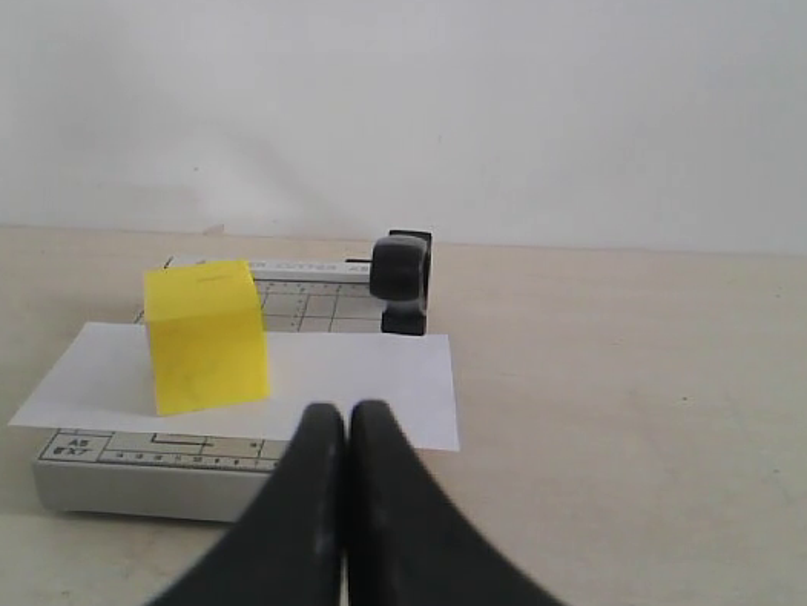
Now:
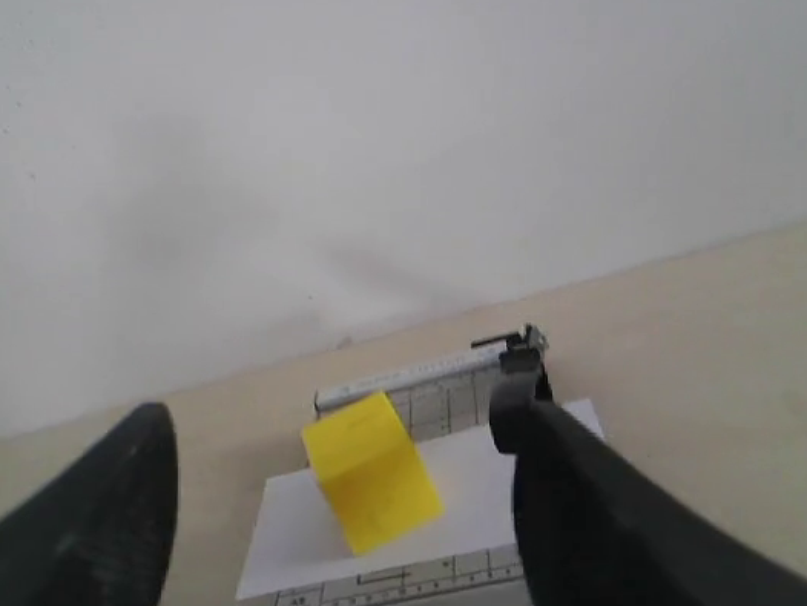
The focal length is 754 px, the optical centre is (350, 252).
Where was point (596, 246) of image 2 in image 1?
[496, 213]
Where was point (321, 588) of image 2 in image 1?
[109, 436]
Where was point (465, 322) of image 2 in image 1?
[346, 245]
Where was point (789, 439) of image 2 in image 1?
[624, 427]
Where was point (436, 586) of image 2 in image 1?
[236, 463]
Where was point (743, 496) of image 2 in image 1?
[566, 465]
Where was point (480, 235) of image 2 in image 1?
[391, 164]
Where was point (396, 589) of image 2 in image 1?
[191, 456]
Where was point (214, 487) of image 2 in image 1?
[24, 324]
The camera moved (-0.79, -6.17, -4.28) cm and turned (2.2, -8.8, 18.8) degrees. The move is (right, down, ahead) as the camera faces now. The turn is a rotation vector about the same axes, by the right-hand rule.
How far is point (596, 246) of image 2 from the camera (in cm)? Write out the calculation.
Same point in image 1: (496, 213)
Lens distortion: small
With the camera's turn undone = (496, 213) rotated by (-2.2, 8.8, -18.8) degrees = (601, 174)
Disparity in y = 174 − 246 = -72 px
Pixels from centre = 174 − 252 = -78 px
Depth = (focal length × move down − pixels from centre × move ahead) ÷ disparity = (754 × (-6.17) − (-78) × (-4.28)) ÷ (-72) = (-4652.18 − 333.84) ÷ (-72) = -4986.02 ÷ (-72) = 69.3 cm
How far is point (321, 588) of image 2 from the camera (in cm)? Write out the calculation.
Same point in image 1: (109, 436)
Lens distortion: small
With the camera's turn undone = (109, 436) rotated by (-2.2, 8.8, -18.8) degrees = (302, 509)
Disparity in y = 509 − 588 = -79 px
Pixels from centre = 509 − 252 = 257 px
Depth = (focal length × move down − pixels from centre × move ahead) ÷ disparity = (754 × (-6.17) − 257 × (-4.28)) ÷ (-79) = (-4652.18 − (-1099.96)) ÷ (-79) = -3552.22 ÷ (-79) = 45.0 cm
